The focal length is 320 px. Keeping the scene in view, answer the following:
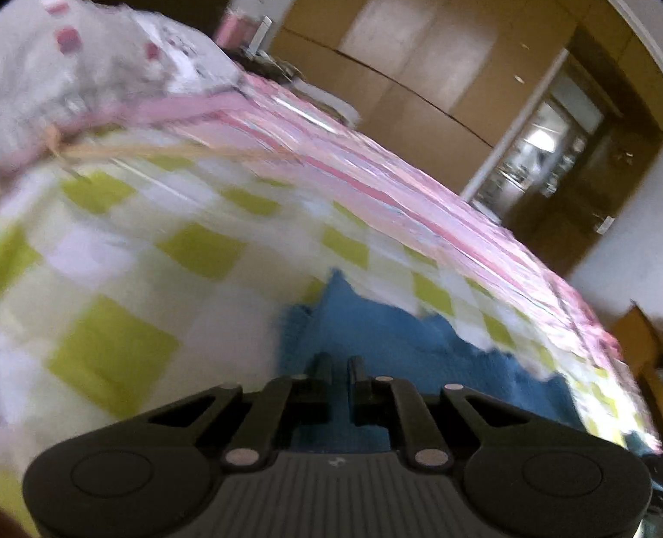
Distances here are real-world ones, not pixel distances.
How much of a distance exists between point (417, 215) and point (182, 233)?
48.9cm

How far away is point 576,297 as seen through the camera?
1.13 meters

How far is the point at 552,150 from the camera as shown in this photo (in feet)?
11.49

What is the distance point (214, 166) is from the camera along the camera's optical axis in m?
0.36

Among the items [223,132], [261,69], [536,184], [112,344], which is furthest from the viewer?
[536,184]

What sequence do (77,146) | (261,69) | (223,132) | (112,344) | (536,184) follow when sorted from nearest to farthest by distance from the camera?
(112,344), (77,146), (223,132), (261,69), (536,184)

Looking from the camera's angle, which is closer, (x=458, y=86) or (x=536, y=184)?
(x=458, y=86)

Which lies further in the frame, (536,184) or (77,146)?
(536,184)

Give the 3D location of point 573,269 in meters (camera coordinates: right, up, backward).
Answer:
(1.977, 0.033, -2.090)

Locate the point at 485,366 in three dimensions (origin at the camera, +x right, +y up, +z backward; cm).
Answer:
(13.2, -8.2, -24.5)

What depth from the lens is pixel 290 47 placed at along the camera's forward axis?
177.0 cm

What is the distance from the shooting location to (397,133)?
200.5 cm

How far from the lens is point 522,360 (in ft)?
1.14

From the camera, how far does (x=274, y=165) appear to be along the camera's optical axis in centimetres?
47.8

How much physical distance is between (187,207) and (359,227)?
0.22m

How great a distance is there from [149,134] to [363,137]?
34.32 inches

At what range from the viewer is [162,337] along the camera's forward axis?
15.4 cm

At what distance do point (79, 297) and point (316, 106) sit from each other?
1.13m

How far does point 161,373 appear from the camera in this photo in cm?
13.9

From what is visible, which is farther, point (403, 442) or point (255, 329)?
point (255, 329)

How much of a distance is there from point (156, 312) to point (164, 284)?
2.4 cm

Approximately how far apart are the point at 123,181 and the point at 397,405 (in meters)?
0.28

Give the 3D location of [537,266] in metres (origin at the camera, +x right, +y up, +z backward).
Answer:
(0.752, 0.018, -1.003)
